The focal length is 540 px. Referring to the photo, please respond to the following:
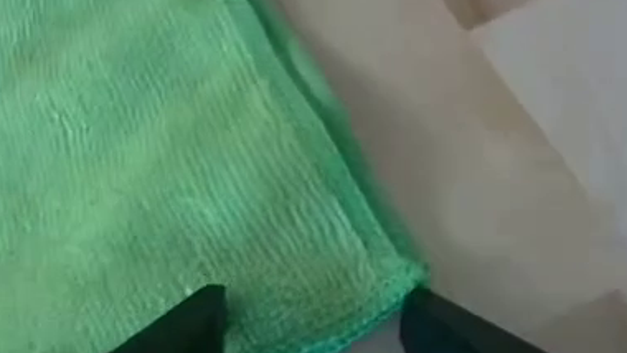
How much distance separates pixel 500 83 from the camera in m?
0.14

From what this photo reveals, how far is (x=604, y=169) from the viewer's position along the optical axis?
0.12m

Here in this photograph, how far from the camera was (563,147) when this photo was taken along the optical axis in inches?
4.97

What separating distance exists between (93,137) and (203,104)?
3.1 centimetres

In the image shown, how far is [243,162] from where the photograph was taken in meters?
0.13

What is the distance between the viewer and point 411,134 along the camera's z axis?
0.13 metres

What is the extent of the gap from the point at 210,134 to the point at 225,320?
5.0 centimetres

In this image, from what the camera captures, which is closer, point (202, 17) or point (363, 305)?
point (363, 305)

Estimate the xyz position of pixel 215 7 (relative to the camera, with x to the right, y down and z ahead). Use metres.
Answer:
(-0.027, -0.046, 0.149)

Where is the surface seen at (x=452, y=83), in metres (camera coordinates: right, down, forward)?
(0.034, -0.023, 0.137)

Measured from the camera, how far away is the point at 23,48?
0.503 feet

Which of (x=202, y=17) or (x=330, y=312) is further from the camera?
(x=202, y=17)

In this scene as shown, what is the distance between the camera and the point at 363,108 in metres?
0.14

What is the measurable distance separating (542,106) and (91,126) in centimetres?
11.4

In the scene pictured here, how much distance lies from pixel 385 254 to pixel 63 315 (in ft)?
0.25

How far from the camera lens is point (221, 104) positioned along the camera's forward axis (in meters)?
0.14

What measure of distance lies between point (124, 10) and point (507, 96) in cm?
10.6

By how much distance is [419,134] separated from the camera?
0.432 feet

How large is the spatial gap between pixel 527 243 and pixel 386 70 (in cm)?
5.5

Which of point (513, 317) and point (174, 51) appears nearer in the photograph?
point (513, 317)

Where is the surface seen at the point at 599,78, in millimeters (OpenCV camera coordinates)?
(67, -23, 133)
